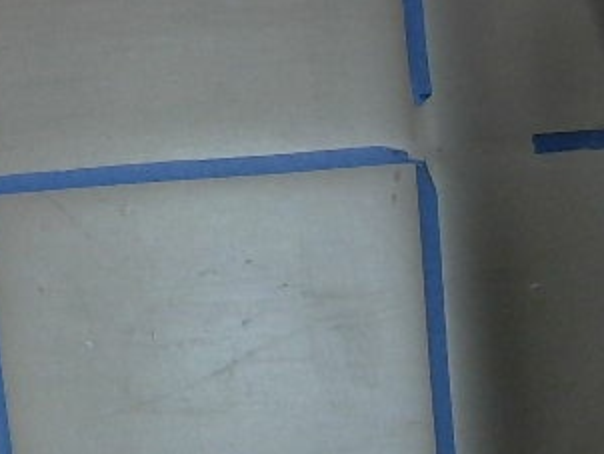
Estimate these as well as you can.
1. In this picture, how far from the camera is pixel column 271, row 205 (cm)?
49.4
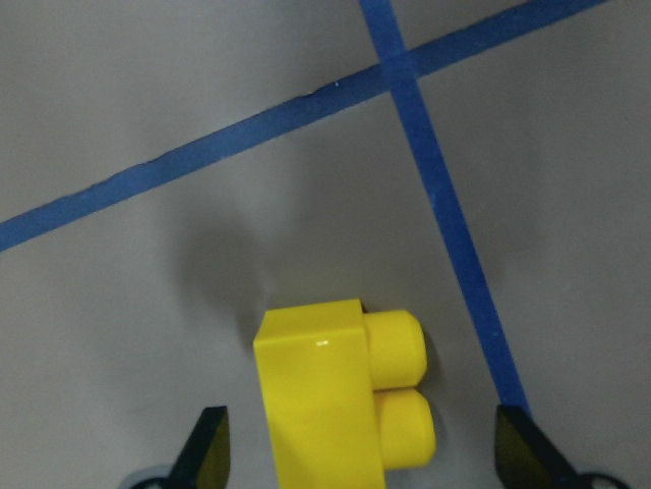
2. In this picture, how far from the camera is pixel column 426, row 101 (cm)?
16.6
